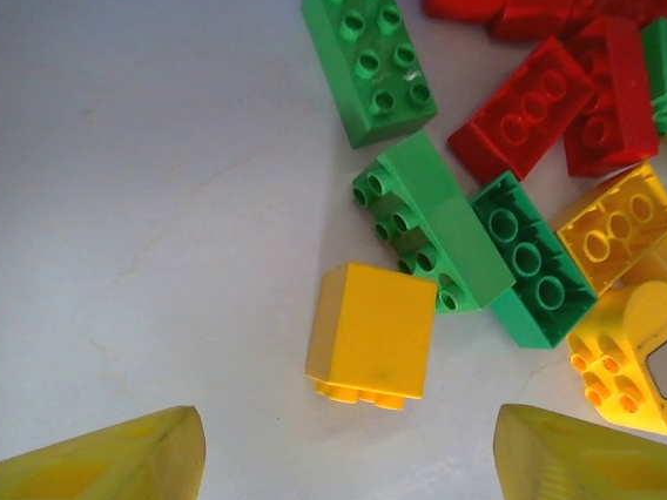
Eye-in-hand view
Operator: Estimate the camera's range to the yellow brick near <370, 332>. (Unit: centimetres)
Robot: 14.2 centimetres
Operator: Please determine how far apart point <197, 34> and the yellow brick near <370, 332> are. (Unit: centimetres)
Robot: 13.0 centimetres
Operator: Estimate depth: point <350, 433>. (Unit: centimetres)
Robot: 16.7 centimetres
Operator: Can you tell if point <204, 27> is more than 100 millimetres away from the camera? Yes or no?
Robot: yes
